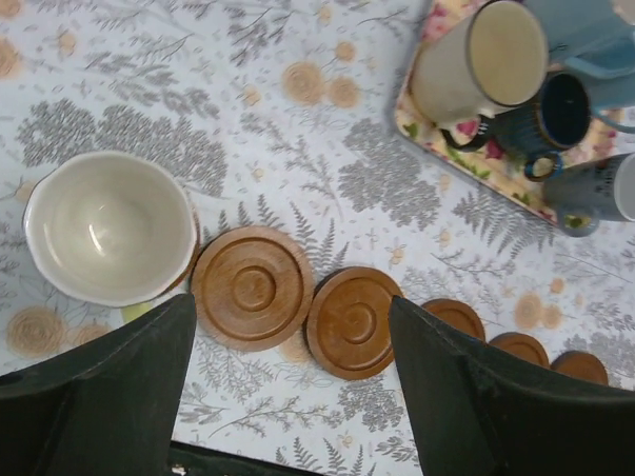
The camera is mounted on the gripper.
In this photo, with respect to the coaster located at [254, 274], does the light blue cup located at [591, 34] appear left or right? Return JSON.

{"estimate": "right"}

Along the image's horizontal axis, which side of the jaws does the grey-blue cup located at [593, 192] fall on? Return JSON.

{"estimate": "right"}

The light blue cup located at [591, 34] won't move. To reach it, does the grey-blue cup located at [593, 192] go up or down in the image? Return JSON.

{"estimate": "up"}

Determine whether the light blue cup located at [591, 34] is down or up from the coaster located at [254, 274] in the image. Return JSON.

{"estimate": "up"}

